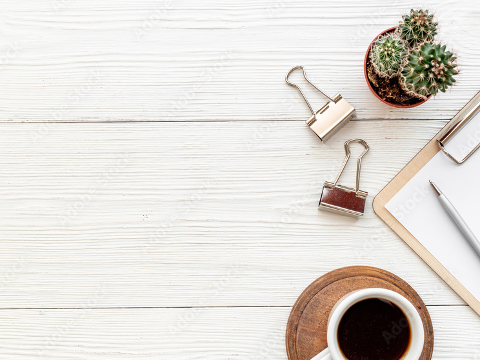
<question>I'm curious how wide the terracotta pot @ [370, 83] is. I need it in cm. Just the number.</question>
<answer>5.6</answer>
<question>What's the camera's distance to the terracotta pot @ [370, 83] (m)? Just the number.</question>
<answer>0.446</answer>
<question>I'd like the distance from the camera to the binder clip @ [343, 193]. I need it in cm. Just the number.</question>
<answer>45.8</answer>
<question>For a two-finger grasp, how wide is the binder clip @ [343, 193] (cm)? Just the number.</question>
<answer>3.5</answer>
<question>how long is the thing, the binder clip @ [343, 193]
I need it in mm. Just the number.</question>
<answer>61</answer>
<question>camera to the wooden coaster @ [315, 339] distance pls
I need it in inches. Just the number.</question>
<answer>17.4</answer>
